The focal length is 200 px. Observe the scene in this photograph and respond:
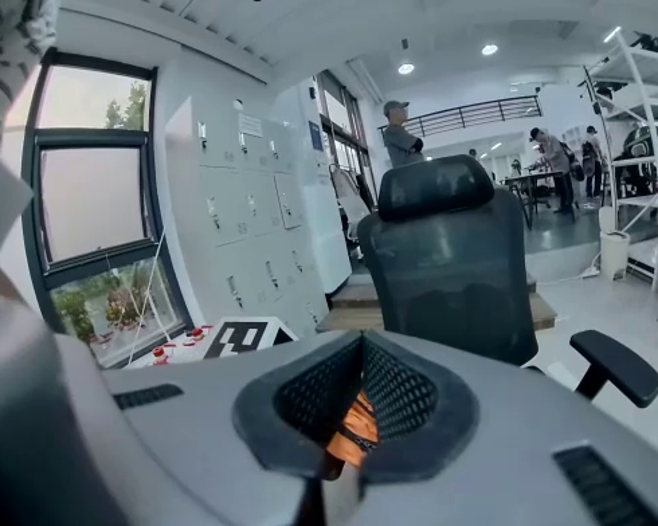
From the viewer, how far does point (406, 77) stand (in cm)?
347.1

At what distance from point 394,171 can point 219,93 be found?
6.348 ft

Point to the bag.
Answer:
(353,422)

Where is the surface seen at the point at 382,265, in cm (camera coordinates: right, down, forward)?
(16.3, 0.8, 61.4)

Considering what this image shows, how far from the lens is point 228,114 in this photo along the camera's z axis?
1069 mm

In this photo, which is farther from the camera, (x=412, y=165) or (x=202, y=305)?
(x=202, y=305)

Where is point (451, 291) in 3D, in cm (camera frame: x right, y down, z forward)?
(34.6, 9.2, 51.6)

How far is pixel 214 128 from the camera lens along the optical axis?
0.996 metres

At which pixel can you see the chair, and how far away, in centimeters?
(457, 254), 51.4 centimeters

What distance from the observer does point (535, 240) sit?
1484 millimetres

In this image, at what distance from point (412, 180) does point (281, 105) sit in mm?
2493

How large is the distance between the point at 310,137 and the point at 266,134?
1.546 metres

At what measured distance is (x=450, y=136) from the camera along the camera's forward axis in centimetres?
372.6

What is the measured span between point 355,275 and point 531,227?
2429 mm

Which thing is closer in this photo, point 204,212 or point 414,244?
point 414,244

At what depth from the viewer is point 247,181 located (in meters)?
1.235

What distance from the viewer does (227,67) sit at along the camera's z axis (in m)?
1.405

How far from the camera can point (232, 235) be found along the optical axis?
45.48 inches

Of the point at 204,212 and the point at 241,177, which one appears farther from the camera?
the point at 241,177
